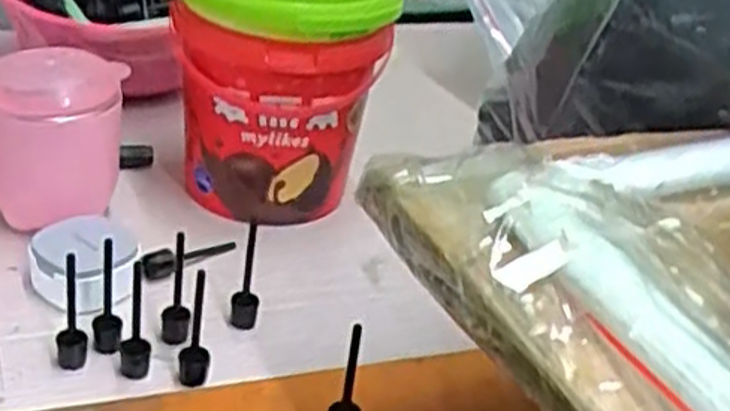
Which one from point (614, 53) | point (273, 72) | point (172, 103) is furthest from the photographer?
point (172, 103)

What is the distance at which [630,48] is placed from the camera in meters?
0.47

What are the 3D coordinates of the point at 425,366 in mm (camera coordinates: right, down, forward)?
(31, 83, 485)

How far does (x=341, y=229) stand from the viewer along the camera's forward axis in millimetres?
600

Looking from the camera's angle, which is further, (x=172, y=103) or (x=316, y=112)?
(x=172, y=103)

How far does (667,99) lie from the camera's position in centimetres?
47.9

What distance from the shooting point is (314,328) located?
1.690ft

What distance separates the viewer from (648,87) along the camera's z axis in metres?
0.48

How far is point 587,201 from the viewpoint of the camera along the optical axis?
0.34 m

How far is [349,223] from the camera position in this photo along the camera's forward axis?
0.60m

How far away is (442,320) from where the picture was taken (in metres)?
0.55

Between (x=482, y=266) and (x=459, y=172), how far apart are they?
6.3 cm

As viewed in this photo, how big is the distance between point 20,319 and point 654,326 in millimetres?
329

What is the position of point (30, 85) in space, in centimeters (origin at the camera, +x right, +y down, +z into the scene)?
(-18.6, -6.7, 51.0)

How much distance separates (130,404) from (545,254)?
22.1 cm

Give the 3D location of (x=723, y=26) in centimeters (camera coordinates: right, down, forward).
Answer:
(16.6, -8.4, 45.0)

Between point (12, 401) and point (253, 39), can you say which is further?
point (253, 39)

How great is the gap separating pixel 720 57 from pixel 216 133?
0.28 metres

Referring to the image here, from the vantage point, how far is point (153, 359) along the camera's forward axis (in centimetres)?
45.6

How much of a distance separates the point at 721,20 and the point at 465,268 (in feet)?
0.69

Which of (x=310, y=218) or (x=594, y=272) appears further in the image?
(x=310, y=218)

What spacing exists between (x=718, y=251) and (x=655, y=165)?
44mm

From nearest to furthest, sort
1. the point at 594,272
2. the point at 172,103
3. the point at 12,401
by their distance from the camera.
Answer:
the point at 594,272 → the point at 12,401 → the point at 172,103
